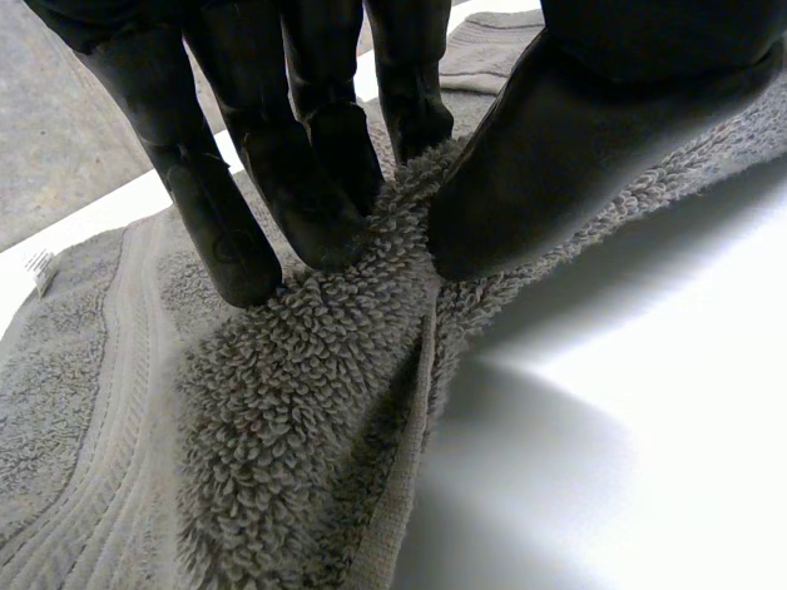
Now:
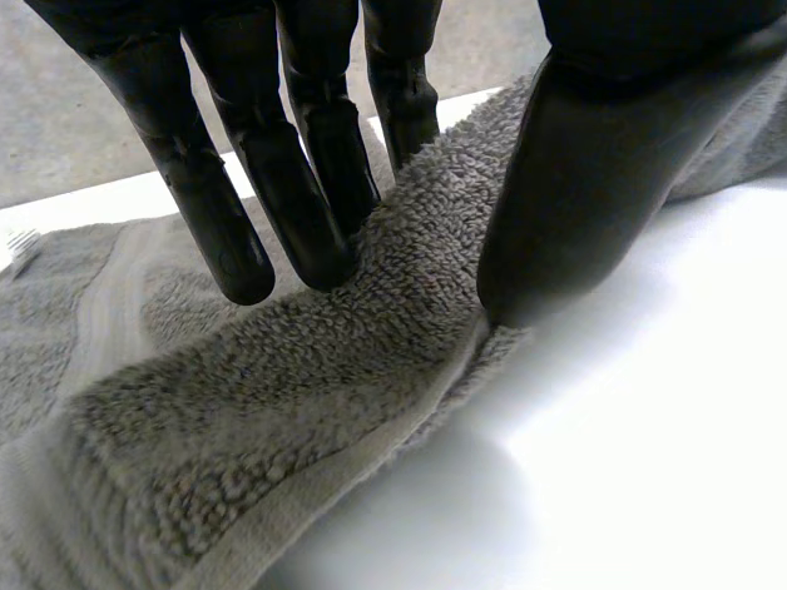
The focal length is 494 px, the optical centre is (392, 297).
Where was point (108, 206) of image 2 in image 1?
[100, 222]
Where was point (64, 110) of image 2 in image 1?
[30, 142]
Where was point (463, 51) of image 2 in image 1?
out of view
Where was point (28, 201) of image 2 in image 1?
[24, 238]
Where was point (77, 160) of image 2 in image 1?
[57, 188]
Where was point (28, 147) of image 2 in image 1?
[7, 186]
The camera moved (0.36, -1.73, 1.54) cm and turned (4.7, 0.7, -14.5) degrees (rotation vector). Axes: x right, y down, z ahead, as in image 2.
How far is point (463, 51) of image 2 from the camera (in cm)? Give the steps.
Match in image 1: out of view, so can't triangulate
Depth by eye ≈ 85.0 cm
